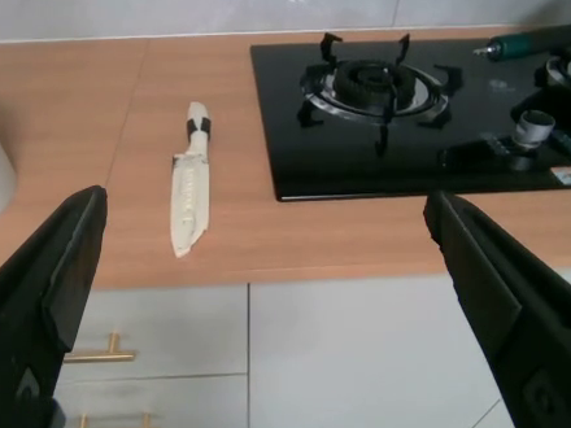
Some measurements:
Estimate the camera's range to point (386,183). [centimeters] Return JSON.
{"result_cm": 50.6}
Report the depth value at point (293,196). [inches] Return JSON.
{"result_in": 18.7}
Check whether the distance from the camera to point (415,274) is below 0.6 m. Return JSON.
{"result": true}
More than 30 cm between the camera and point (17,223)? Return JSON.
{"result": true}
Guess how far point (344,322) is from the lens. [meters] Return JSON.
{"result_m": 0.551}
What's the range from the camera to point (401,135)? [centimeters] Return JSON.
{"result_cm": 57.9}
